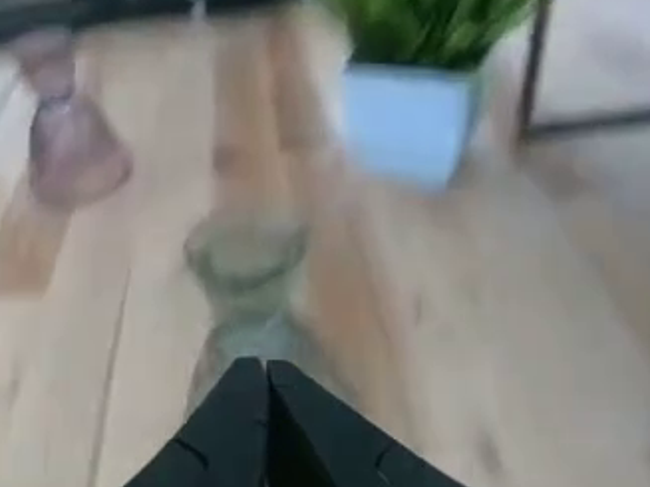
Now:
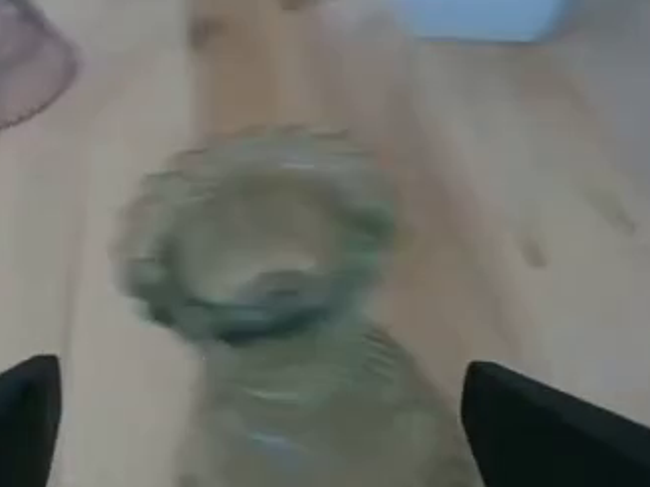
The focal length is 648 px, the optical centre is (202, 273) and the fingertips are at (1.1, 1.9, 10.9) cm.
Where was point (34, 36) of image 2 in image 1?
[105, 149]
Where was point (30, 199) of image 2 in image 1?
[93, 257]
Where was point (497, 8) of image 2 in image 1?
[417, 165]
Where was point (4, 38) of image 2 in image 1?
[86, 147]
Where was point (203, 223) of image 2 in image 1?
[222, 242]
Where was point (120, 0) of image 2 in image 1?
[166, 128]
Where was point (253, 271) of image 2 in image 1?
[244, 263]
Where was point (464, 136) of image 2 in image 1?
[387, 242]
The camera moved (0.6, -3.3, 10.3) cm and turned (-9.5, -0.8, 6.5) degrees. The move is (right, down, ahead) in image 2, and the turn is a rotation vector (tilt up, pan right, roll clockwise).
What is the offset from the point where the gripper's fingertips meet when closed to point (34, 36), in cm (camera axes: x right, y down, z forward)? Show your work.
In image 1: (105, 149)
Lens distortion: small
Without the rotation = (105, 149) rotated by (9.5, 0.8, -6.5) degrees = (90, 46)
Disparity in x = 90 − 34 = 56 px
Pixels from centre = 90 − 202 = -112 px
Depth = (focal length × move right − pixels from centre × move ahead) ÷ disparity = (648 × 0.6 − (-112) × 10.3) ÷ 56 = (388.8 − (-1153.6)) ÷ 56 = 1542.4 ÷ 56 = 27.5 cm
Right of the camera = (x − centre x) × depth ÷ focal length = (34 − 202) × 27.5 ÷ 648 = -7.1 cm
Down from the camera = (y − centre y) × depth ÷ focal length = (36 − 273) × 27.5 ÷ 648 = -10.1 cm
Offset = (right, down, depth) − fingertips = (-7.1, -10.1, 27.5) − (1.1, 1.9, 10.9) = (-8.2, -12.0, 16.6) cm
Between the fingers? no
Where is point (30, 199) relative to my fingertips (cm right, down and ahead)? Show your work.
In image 1: (93, 257)
Lens distortion: small
Without the rotation = (93, 257) rotated by (9.5, 0.8, -6.5) degrees = (93, 161)
Disparity in x = 93 − 30 = 63 px
Pixels from centre = 93 − 202 = -109 px
Depth = (focal length × move right − pixels from centre × move ahead) ÷ disparity = (648 × 0.6 − (-109) × 10.3) ÷ 63 = (388.8 − (-1122.7)) ÷ 63 = 1511.5 ÷ 63 = 24.0 cm
Right of the camera = (x − centre x) × depth ÷ focal length = (30 − 202) × 24.0 ÷ 648 = -6.4 cm
Down from the camera = (y − centre y) × depth ÷ focal length = (199 − 273) × 24.0 ÷ 648 = -2.7 cm
Offset = (right, down, depth) − fingertips = (-6.4, -2.7, 24.0) − (1.1, 1.9, 10.9) = (-7.5, -4.6, 13.1) cm
Between the fingers? no
